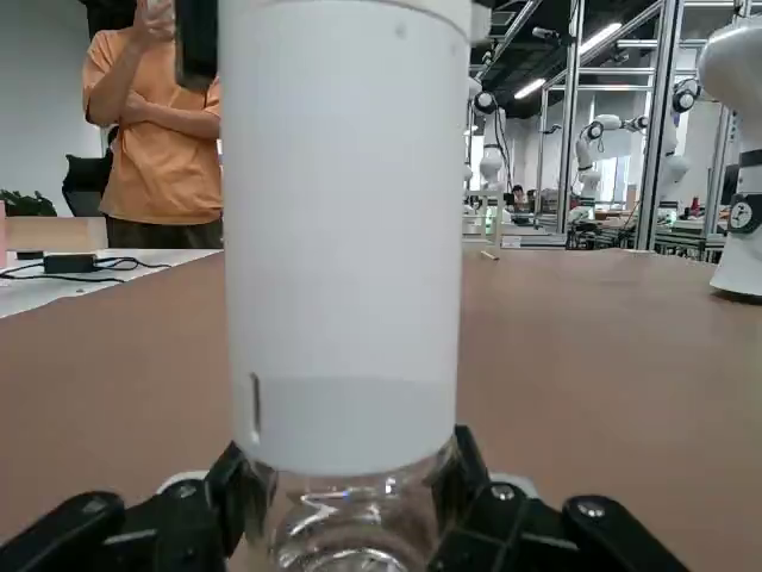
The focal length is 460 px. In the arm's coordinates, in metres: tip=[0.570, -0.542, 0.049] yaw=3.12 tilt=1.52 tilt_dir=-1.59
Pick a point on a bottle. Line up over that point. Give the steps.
Bottle: at (350, 526)
Where the gripper would land: below the image
Error right in the image ~ 0.001 m
Error up in the image ~ -0.044 m (measured in the arm's xy plane; from this camera angle, the point appears above the landing spot)
Image right, in the arm's axes = (cos(yaw), sin(yaw)) = (cos(3.12), sin(3.12)) = (-1.000, 0.022)
Image up, in the arm's axes = (-sin(yaw), cos(yaw)) = (-0.022, -1.000)
Move = error right * image right + error up * image up = 0.001 * (-1.000, 0.022) + (-0.044) * (-0.022, -1.000) = (0.000, 0.044) m
Target = tip + move = (0.570, -0.542) + (0.000, 0.044) = (0.570, -0.498) m
Distance to move = sqrt(0.000**2 + 0.044**2) = 0.044 m
Lined up before moving (within 0.02 m)? 0.044 >= 0.02, so no
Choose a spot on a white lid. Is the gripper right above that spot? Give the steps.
White lid: at (345, 238)
Where the gripper would land: below the image
Error right in the image ~ 0.001 m
Error up in the image ~ -0.049 m (measured in the arm's xy plane; from this camera angle, the point appears above the landing spot)
Image right, in the arm's axes = (cos(yaw), sin(yaw)) = (cos(3.12), sin(3.12)) = (-1.000, 0.022)
Image up, in the arm's axes = (-sin(yaw), cos(yaw)) = (-0.022, -1.000)
Move = error right * image right + error up * image up = 0.001 * (-1.000, 0.022) + (-0.049) * (-0.022, -1.000) = (0.000, 0.049) m
Target = tip + move = (0.570, -0.542) + (0.000, 0.049) = (0.570, -0.493) m
Distance to move = sqrt(0.000**2 + 0.049**2) = 0.049 m
Lined up (within 0.02 m)? 0.049 >= 0.02, so no
